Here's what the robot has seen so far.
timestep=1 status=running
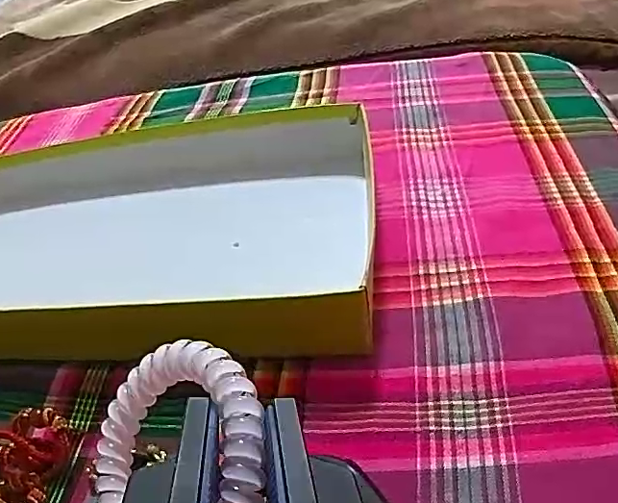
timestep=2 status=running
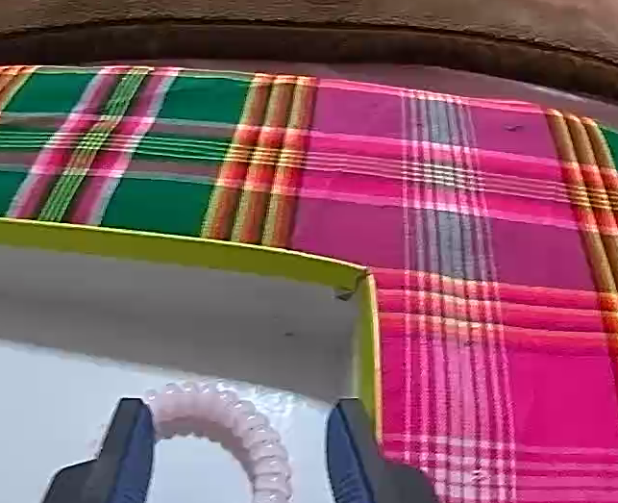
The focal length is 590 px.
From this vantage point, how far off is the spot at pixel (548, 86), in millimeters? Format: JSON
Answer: {"estimate_mm": 530}
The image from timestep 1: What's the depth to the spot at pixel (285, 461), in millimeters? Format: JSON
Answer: {"estimate_mm": 90}
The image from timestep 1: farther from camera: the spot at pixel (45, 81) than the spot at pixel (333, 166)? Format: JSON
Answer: {"estimate": true}
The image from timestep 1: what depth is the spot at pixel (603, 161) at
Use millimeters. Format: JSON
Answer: {"estimate_mm": 299}
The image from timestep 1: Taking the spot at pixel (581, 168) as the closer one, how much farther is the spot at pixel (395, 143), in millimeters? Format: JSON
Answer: {"estimate_mm": 45}
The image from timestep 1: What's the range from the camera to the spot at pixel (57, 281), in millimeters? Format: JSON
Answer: {"estimate_mm": 284}
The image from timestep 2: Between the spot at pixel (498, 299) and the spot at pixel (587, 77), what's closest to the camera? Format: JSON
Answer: {"estimate": "spot at pixel (498, 299)"}
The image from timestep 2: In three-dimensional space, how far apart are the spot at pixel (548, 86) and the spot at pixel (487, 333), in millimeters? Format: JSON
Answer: {"estimate_mm": 434}
